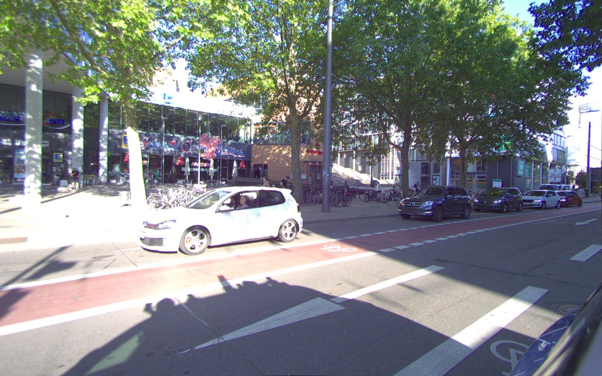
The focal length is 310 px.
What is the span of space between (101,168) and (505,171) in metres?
59.6

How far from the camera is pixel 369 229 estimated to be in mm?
10561

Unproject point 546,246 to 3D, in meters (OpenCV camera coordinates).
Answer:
(6.32, 1.52, 7.90)

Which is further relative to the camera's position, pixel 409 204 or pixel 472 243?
pixel 409 204

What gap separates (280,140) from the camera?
46864 mm

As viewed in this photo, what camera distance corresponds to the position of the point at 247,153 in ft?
152

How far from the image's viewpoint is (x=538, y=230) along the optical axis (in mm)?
10904

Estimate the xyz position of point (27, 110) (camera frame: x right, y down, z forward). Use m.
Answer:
(-17.07, -4.50, 19.69)

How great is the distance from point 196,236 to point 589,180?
7166cm

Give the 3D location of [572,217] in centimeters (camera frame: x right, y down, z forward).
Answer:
(1390, 162, 1570)

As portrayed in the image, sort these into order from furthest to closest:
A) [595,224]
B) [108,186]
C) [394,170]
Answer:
1. [394,170]
2. [108,186]
3. [595,224]

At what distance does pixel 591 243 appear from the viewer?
327 inches

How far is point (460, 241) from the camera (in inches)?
339

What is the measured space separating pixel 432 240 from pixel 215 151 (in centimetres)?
3814

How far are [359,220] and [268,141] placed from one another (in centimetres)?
3421

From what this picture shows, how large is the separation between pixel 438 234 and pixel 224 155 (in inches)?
1482

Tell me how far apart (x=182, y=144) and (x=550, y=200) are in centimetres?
3858

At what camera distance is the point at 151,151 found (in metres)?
38.1

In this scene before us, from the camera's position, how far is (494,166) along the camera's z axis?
54.0 m

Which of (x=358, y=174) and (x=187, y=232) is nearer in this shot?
(x=187, y=232)

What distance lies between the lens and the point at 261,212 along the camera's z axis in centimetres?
777

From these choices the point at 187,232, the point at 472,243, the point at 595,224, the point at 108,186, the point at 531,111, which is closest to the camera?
the point at 187,232

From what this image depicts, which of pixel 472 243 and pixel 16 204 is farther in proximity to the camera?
pixel 16 204
